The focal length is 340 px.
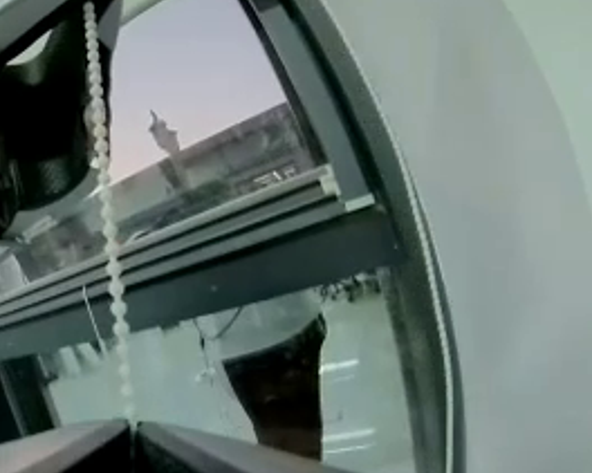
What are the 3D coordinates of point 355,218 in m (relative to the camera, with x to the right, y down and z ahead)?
(0.069, -0.021, 0.426)

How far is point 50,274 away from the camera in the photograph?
472 millimetres

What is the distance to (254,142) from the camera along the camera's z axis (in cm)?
44.6

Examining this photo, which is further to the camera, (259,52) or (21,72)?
(259,52)

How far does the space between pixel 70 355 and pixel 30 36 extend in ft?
2.213

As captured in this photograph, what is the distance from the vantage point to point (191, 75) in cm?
44.6

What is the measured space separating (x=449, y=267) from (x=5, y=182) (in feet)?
1.297

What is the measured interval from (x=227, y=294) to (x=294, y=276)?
89 millimetres

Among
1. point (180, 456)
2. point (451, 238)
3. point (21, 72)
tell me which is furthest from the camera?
point (451, 238)

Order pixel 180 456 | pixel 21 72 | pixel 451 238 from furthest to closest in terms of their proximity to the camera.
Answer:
1. pixel 451 238
2. pixel 21 72
3. pixel 180 456

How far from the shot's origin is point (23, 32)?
0.097 m

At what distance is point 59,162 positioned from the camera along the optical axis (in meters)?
0.132

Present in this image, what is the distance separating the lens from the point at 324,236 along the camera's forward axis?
1.406ft

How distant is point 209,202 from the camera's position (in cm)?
45.4

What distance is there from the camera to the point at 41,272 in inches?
18.70

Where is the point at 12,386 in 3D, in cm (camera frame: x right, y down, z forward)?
(-61.2, 35.5, 53.6)

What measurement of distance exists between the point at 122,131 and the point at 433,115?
0.409 metres

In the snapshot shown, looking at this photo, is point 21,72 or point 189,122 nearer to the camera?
point 21,72

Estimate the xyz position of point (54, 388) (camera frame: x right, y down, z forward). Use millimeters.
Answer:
(-514, 356, 582)

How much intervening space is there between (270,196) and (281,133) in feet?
0.273

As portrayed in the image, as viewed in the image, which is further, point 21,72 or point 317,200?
point 317,200

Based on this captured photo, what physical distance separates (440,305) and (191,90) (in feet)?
1.338

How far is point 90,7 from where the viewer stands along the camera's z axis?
110 mm
